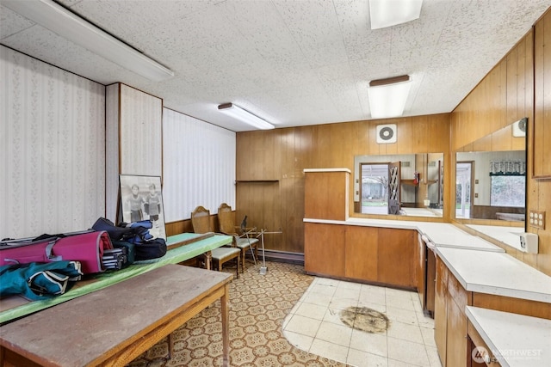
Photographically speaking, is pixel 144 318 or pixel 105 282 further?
pixel 105 282

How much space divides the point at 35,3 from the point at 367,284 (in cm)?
456

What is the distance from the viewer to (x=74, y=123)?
2.49 metres

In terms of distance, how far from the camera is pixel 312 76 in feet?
8.33

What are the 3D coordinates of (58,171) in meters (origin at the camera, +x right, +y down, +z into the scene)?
(-2.18, -0.12, 2.35)

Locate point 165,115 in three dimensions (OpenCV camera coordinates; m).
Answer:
(-1.70, -1.05, 3.62)

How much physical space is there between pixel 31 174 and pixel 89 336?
188 cm

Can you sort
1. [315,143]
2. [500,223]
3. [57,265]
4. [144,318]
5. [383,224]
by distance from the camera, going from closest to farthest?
[144,318]
[57,265]
[500,223]
[383,224]
[315,143]

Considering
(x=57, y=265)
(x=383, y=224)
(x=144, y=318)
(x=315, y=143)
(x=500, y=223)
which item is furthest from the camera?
(x=315, y=143)

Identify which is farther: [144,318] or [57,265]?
[57,265]

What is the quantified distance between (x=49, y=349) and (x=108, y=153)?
88.7 inches

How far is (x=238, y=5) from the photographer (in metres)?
1.53

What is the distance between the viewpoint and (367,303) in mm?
3061

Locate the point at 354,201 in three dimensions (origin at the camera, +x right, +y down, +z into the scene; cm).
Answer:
(145, 33, 430)

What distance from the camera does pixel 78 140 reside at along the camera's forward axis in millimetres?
2523

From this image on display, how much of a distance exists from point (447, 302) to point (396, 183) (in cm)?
246

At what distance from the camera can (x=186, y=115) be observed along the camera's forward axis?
4023 mm

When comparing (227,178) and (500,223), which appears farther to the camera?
(227,178)

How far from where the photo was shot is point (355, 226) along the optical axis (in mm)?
3752

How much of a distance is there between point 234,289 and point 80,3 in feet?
11.3

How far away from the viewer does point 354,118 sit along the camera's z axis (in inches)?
161

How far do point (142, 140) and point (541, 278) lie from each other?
12.5ft

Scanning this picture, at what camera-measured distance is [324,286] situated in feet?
11.8
